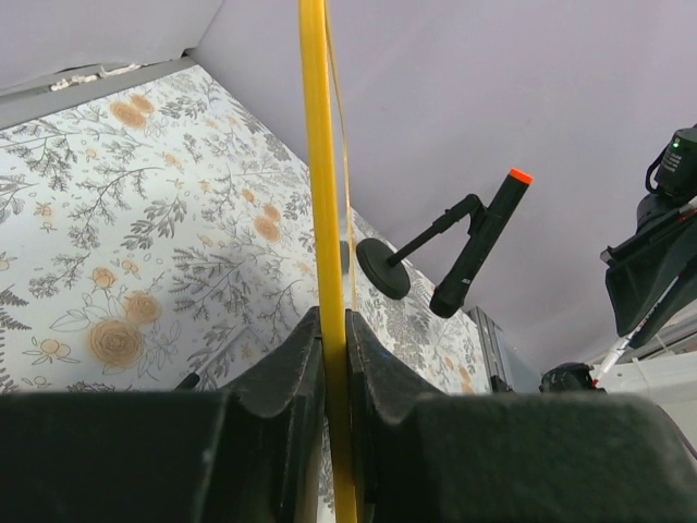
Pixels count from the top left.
The point at (521, 108) sits 69.7cm from the camera.
The camera sees the point at (289, 496) at a depth of 6.8cm.
The depth of the point at (682, 226) is 39.0cm.
How much farther the point at (527, 303) is than the point at (279, 279) from the camera: 39.6cm.
Between the point at (69, 102) and the point at (679, 78), the more distant from the lens is the point at (679, 78).
The distance of the point at (289, 496) from the point at (521, 108) is about 75.9cm.
